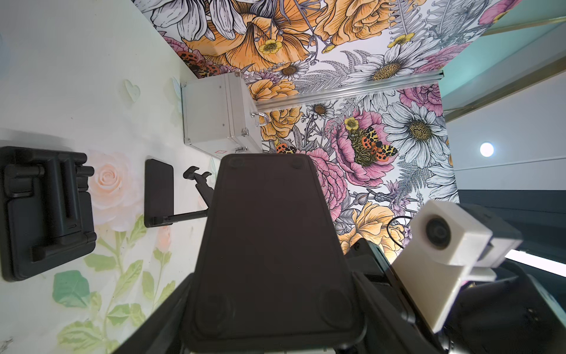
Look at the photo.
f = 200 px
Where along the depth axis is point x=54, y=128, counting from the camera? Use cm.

Looks like 22.3 cm.

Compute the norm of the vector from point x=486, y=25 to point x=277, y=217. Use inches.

Roughly 37.3 in in a straight line.

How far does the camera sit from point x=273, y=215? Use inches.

Around 4.1 in.

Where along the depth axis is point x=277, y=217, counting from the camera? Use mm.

About 103 mm.

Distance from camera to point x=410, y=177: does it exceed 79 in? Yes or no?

No.

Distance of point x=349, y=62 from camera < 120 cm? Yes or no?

Yes.

